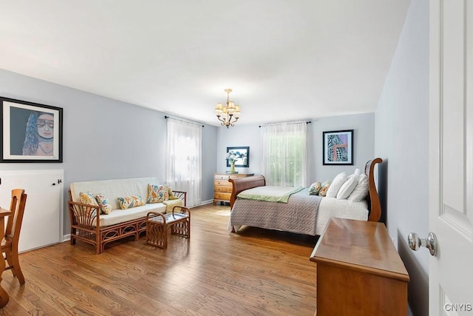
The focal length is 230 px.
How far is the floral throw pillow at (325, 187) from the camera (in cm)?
386.1
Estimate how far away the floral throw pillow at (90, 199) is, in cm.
337.3
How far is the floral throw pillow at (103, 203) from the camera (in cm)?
347.3
